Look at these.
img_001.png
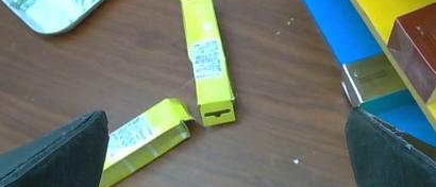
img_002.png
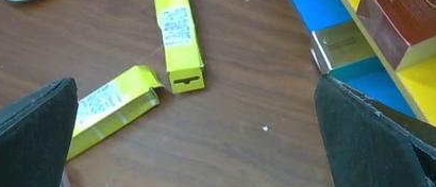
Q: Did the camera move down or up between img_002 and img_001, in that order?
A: Up
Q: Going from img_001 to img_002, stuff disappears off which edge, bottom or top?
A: Top
